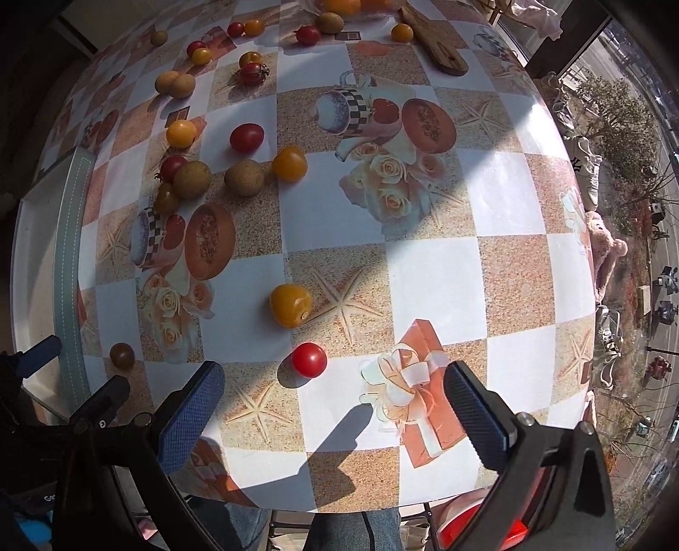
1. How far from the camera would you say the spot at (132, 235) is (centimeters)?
The depth is 16.4 centimeters.
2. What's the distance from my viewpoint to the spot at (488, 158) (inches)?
Estimated at 5.8 inches.
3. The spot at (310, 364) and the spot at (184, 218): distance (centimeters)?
Just about 13.4 centimeters.
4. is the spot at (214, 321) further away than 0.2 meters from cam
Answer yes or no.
No.
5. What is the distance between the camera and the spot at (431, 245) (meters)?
About 0.151 meters from the camera.
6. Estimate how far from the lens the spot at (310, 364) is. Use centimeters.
Somewhere near 13.8 centimeters.
